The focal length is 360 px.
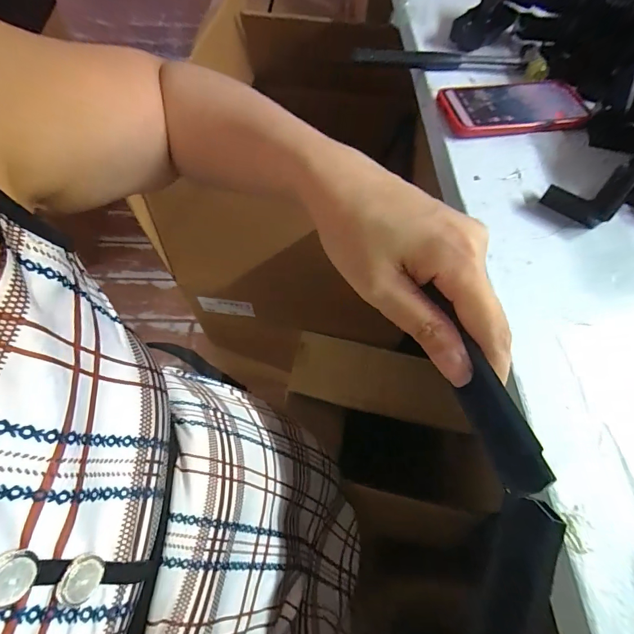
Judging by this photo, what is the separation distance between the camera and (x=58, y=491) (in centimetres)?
17.4

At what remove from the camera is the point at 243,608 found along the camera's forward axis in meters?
0.307

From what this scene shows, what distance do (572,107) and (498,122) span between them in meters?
0.106

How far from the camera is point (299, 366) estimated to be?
682 mm

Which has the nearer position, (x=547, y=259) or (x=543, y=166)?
(x=547, y=259)

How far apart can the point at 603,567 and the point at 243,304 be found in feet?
1.841

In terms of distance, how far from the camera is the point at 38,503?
0.169 m

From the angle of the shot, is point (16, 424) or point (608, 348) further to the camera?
point (608, 348)

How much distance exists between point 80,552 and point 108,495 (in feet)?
0.090

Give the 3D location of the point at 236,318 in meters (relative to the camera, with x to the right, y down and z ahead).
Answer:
(-0.157, 0.004, 0.702)

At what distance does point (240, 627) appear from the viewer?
0.301m

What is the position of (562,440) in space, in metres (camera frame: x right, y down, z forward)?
(0.168, 0.085, 0.248)

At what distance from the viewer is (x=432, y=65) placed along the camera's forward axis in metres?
0.455

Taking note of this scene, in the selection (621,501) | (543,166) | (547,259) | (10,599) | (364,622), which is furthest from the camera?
(364,622)

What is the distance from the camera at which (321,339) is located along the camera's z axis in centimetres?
70.6

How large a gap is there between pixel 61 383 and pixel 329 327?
543 mm

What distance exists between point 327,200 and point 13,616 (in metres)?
0.238

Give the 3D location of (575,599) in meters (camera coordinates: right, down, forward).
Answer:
(0.147, 0.161, 0.206)

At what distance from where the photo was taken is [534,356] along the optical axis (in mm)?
274

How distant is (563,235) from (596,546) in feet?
0.833

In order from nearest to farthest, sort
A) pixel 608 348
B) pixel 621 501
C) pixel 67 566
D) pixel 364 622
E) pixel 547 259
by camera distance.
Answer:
pixel 67 566 < pixel 621 501 < pixel 608 348 < pixel 547 259 < pixel 364 622

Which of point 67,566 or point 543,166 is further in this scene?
point 543,166

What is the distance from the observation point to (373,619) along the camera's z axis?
505mm
